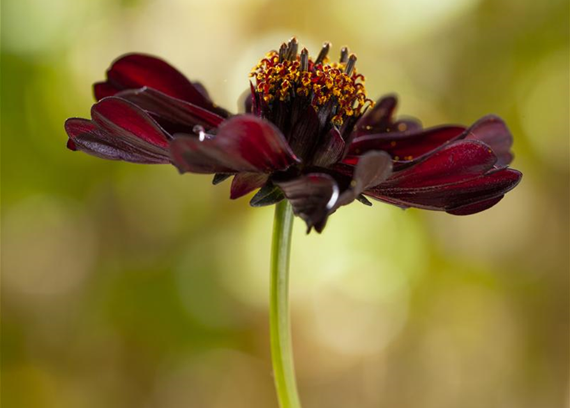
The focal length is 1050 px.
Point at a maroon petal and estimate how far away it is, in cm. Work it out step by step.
Location: (453, 194)
Edge pixels: (367, 195), (517, 183)
Size in the image = √((517 − 367)² + (195 − 183)²) = 150 px
Actual size ≈ 1.5 cm
Depth = focal length × actual size ÷ size in the image = 1050 × 1.5 ÷ 150 = 10.5 cm
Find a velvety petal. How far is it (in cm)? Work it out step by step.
Location: (450, 180)
Edge pixels: (364, 192), (519, 172)
Size in the image = √((519 − 364)² + (192 − 172)²) = 156 px
Actual size ≈ 1.5 cm
Depth = focal length × actual size ÷ size in the image = 1050 × 1.5 ÷ 156 = 10.1 cm
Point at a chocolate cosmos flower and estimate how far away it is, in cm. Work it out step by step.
Location: (298, 137)
Edge pixels: (68, 121), (518, 172)
Size in the image = √((518 − 68)² + (172 − 121)²) = 453 px
Actual size ≈ 4.5 cm
Depth = focal length × actual size ÷ size in the image = 1050 × 4.5 ÷ 453 = 10.4 cm
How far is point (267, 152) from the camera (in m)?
0.094
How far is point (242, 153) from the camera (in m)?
0.092
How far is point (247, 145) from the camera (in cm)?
9.2
